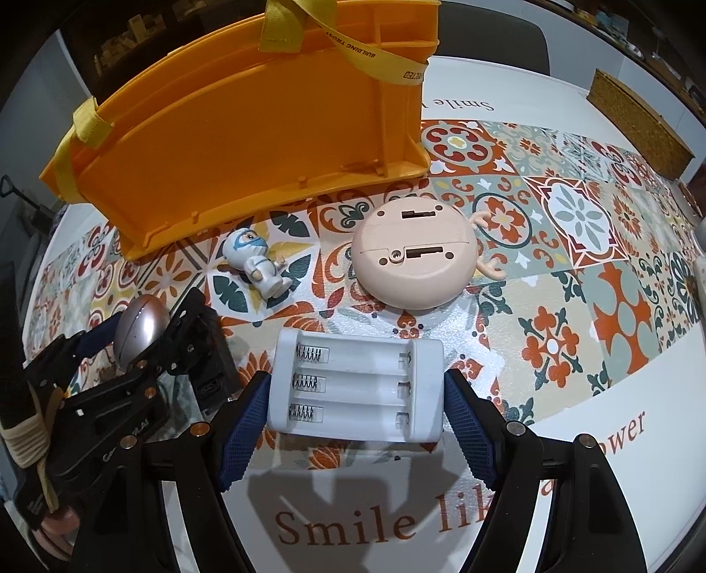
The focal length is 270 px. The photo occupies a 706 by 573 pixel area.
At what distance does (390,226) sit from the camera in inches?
5.66

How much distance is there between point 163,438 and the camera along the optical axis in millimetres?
140

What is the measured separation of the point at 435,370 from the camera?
112 mm

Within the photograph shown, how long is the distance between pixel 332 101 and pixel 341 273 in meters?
0.110

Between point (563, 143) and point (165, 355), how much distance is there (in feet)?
1.444

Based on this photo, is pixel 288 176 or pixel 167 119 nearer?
pixel 167 119

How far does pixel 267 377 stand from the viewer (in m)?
0.108

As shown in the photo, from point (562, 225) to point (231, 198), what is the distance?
271mm

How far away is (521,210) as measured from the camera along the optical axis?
182 millimetres

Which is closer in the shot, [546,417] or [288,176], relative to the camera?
[546,417]

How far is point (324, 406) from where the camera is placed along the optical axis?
0.361ft

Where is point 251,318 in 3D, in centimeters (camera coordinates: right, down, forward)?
(-6.9, 0.9, 16.8)

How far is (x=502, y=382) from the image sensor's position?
137 mm

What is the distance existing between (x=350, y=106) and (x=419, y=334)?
0.144 meters

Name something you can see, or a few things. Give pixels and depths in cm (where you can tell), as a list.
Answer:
- basket (247, 146): 14.5 cm
- keychain (256, 264): 15.2 cm
- silver case (139, 326): 14.3 cm
- woven box (639, 123)
- white three-slot battery holder (357, 388): 11.4 cm

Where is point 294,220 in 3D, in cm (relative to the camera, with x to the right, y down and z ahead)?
(-4.7, -6.3, 19.5)

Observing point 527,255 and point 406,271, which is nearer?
point 406,271

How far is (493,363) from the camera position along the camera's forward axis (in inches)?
5.58
